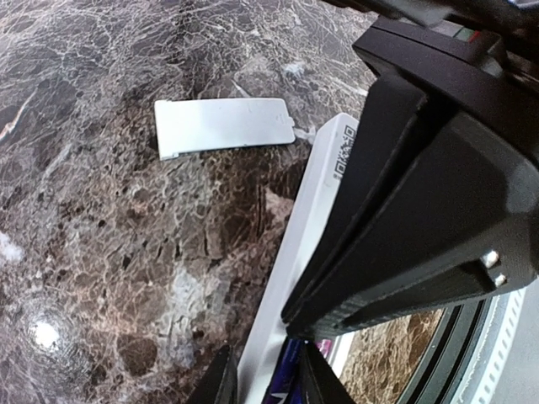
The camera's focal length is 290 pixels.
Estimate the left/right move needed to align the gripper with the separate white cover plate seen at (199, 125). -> Laterally, the separate white cover plate seen at (199, 125) lies away from the gripper tips by 2.9 cm left.
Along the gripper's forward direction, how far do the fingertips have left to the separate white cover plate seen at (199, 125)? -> Along where the gripper points, the separation between its tips and the separate white cover plate seen at (199, 125) is 5.7 cm.
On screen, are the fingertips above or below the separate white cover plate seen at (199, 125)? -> The fingertips appear below the separate white cover plate seen at (199, 125) in the image.
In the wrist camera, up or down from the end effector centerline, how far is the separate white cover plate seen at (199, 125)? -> Relative to where the jaws point in the wrist view, the separate white cover plate seen at (199, 125) is 6.9 cm up.
